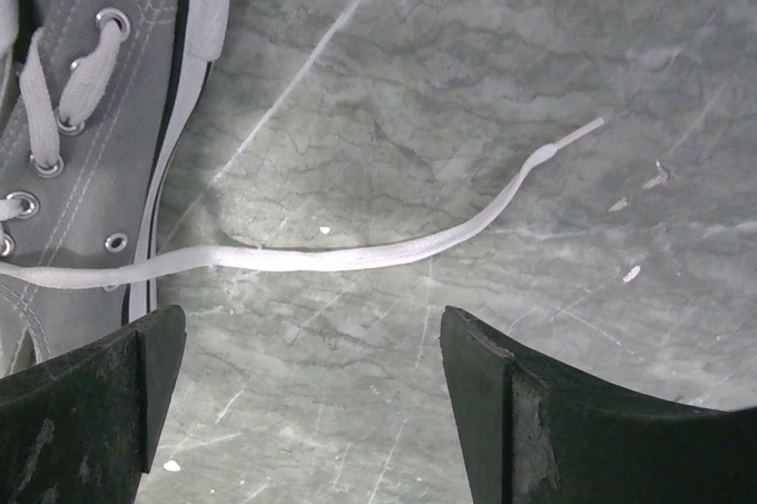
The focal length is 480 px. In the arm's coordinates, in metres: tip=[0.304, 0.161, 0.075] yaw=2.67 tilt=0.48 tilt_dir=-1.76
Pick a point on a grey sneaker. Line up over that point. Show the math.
Grey sneaker: at (40, 197)
Spot straight below the gripper: (339, 241)
Error right in the picture ≈ -0.092 m
Error up in the picture ≈ 0.033 m
Picture right, in the arm's axes = (cos(yaw), sin(yaw)) = (cos(2.67), sin(2.67)) = (-0.891, 0.454)
Picture up, in the arm's axes = (-sin(yaw), cos(yaw)) = (-0.454, -0.891)
Move = error right × picture right + error up × picture up = -0.092 × (-0.891, 0.454) + 0.033 × (-0.454, -0.891) = (0.067, -0.071) m
New position = tip + move = (0.304, 0.161) + (0.067, -0.071) = (0.371, 0.090) m
Distance to move = √(0.067² + (-0.071)²) = 0.098 m
Lined up already (within 0.02 m)? 0.098 ≥ 0.02, so no
